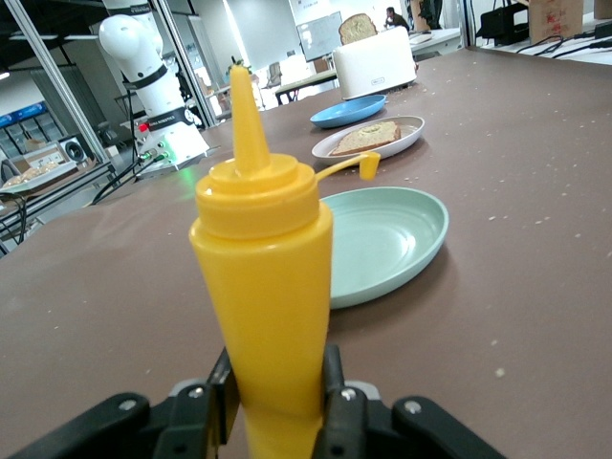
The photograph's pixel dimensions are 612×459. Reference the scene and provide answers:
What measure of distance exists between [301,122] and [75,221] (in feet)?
2.131

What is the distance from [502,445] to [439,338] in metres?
0.074

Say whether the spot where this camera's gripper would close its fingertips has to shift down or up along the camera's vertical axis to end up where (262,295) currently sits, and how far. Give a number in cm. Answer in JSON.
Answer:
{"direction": "up", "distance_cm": 4.2}

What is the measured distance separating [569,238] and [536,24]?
110.6 centimetres

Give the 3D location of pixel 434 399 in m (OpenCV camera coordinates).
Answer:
(0.070, 0.093, 0.204)

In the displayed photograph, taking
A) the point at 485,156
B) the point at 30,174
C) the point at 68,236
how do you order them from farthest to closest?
the point at 30,174, the point at 68,236, the point at 485,156

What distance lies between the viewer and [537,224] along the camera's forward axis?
1.039 ft

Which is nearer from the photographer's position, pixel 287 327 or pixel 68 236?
pixel 287 327

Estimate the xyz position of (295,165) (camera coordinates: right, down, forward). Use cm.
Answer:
(-0.4, -1.7, 9.8)

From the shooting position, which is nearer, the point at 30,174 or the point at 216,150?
the point at 216,150

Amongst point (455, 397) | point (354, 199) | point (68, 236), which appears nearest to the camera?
point (455, 397)

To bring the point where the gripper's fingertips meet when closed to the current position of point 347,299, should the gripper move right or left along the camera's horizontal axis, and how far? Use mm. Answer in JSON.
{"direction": "right", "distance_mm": 39}

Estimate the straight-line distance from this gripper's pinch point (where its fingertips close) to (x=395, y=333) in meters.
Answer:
0.117

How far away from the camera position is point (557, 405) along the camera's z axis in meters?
0.181

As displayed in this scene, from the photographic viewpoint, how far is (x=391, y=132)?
625 millimetres

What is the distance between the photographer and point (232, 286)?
0.102m

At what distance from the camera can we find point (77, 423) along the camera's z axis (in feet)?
0.335

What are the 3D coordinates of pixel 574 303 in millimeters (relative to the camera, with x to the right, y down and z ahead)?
(169, 46, 232)

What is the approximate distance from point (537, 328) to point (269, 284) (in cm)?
20.0

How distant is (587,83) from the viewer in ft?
2.034

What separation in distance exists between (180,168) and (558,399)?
1.060 m

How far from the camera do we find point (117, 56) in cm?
92.5

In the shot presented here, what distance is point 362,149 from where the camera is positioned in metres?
0.602

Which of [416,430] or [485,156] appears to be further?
[485,156]

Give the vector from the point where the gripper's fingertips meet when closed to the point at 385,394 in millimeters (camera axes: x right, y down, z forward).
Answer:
(56, 36, 52)

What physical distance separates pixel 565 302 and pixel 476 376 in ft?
0.270

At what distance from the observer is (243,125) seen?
0.306 feet
